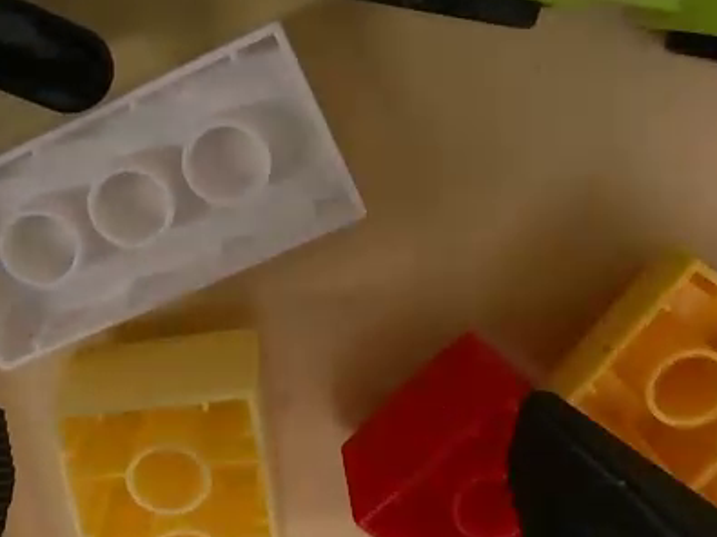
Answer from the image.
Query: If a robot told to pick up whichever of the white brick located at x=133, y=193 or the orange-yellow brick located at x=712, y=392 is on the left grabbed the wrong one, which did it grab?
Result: the orange-yellow brick
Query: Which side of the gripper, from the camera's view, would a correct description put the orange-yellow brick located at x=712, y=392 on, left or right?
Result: right
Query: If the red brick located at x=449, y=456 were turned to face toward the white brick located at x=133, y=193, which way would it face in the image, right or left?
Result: left
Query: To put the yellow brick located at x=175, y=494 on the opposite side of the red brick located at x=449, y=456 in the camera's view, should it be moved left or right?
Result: right
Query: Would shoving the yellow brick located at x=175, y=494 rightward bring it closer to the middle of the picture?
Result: yes
